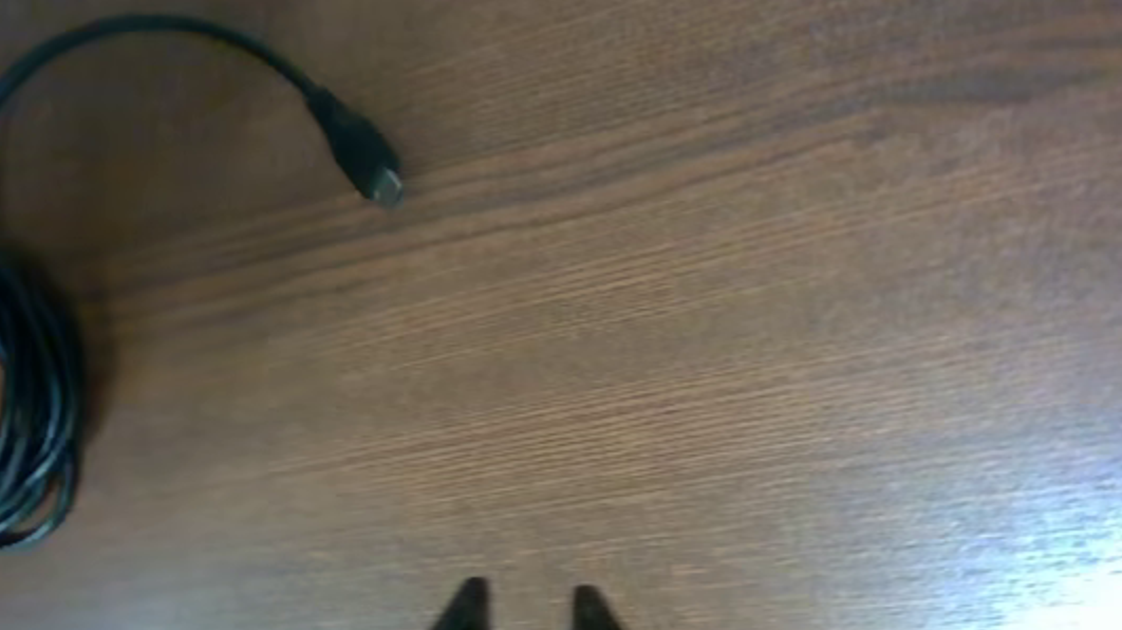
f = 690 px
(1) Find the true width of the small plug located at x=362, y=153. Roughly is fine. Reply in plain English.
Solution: Around 0.02 m, I'd say.
